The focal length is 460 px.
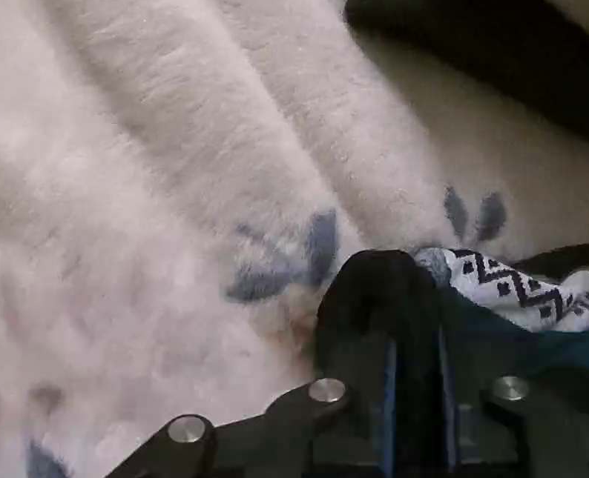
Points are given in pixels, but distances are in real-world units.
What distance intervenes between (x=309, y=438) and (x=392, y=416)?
0.61 inches

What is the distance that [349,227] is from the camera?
0.463 ft

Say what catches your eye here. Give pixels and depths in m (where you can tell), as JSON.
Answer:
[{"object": "white fleece blanket", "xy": [97, 35], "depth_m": 0.115}, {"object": "small patterned garment", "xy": [564, 309]}]

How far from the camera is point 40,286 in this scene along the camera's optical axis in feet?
0.357

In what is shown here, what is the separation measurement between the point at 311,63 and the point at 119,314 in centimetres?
9.6

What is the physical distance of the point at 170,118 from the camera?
12.6 cm

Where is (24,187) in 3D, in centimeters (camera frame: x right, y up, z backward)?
(-7.5, 1.0, -10.8)

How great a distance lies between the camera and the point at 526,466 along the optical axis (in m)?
0.060

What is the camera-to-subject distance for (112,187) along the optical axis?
12.0 centimetres

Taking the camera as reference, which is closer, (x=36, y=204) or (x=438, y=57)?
(x=36, y=204)

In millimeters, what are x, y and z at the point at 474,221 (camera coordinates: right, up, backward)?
(66, 6, -159)

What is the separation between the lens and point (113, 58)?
0.385 feet

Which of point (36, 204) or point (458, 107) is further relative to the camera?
point (458, 107)

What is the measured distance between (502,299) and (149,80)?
5.09 inches

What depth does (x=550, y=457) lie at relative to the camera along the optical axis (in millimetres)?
59

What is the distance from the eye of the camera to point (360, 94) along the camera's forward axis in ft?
0.479

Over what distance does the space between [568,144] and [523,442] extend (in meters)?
0.165
